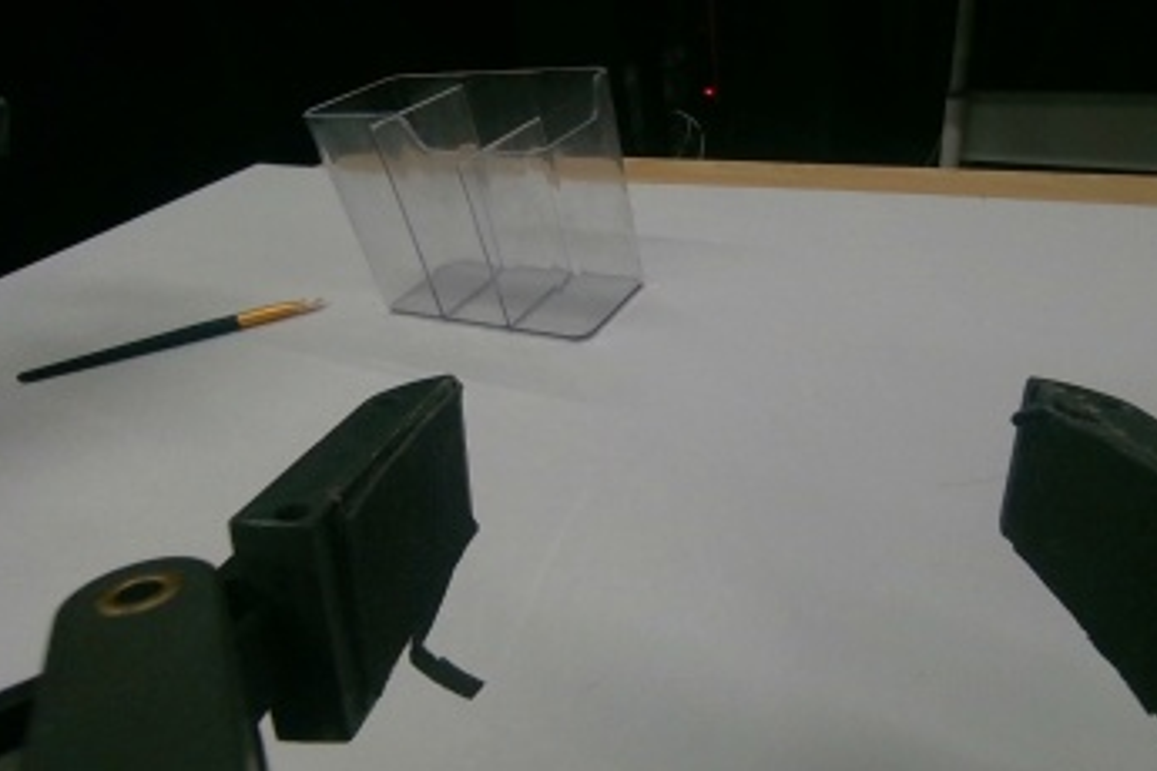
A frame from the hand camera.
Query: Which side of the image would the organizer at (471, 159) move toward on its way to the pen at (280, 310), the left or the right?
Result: Left.
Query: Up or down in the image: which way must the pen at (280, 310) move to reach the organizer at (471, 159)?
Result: Up.
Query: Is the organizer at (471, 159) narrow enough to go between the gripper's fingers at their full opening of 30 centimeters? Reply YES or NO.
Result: YES.
